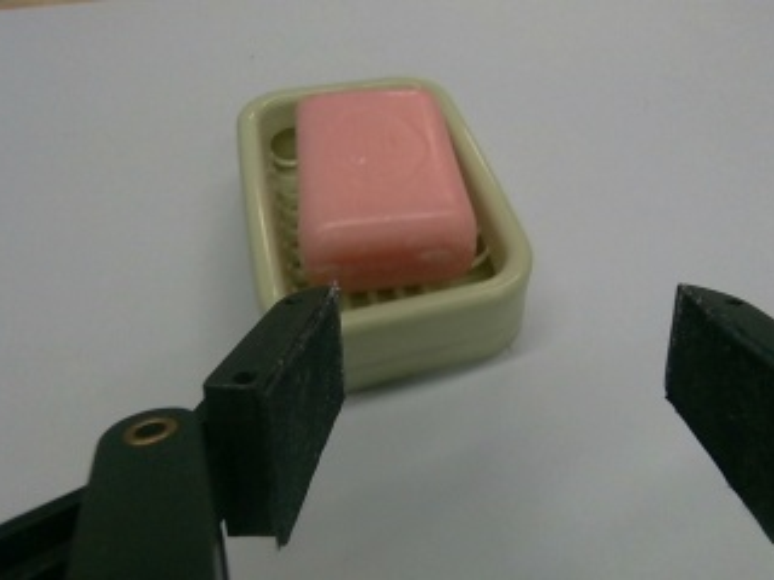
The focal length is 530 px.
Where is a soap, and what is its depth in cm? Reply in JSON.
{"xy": [383, 182], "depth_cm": 16.3}
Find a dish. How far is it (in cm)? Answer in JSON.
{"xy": [422, 327], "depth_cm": 15.4}
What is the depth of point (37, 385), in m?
0.162
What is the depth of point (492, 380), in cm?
17.2
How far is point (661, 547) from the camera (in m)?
0.143
